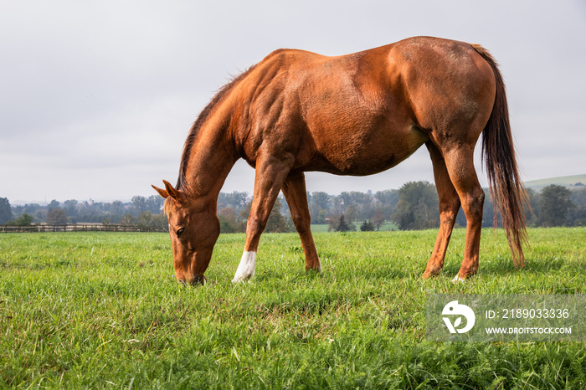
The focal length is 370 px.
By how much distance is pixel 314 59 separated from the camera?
5.01 m

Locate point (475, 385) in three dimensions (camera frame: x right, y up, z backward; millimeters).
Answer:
(945, -984, -1900)

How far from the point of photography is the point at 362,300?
3.36m

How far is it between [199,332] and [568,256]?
20.1ft

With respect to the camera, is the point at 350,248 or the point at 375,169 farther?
the point at 350,248

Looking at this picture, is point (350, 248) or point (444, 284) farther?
point (350, 248)

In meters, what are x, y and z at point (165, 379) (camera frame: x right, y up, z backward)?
(-0.67, -0.97, -1.93)

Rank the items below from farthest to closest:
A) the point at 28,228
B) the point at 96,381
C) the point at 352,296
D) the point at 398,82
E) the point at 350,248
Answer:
1. the point at 28,228
2. the point at 350,248
3. the point at 398,82
4. the point at 352,296
5. the point at 96,381

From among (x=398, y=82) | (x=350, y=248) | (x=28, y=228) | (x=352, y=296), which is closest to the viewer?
(x=352, y=296)

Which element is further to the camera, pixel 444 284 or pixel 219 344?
pixel 444 284

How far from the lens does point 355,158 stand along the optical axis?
4527mm

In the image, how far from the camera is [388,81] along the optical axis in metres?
4.37

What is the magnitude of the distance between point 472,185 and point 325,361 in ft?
10.2

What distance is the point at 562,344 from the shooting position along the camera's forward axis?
2258 mm

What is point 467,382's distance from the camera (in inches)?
75.4

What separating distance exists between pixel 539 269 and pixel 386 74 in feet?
10.3

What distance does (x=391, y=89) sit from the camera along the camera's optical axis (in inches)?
171

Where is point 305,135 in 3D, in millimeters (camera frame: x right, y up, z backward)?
(166, 754, -4695)

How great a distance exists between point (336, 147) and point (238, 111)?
1426 mm

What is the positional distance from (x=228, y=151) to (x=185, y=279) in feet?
5.85

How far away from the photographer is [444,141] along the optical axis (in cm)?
427

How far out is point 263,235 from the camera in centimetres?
1570

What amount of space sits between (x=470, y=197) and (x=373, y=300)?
1.88m
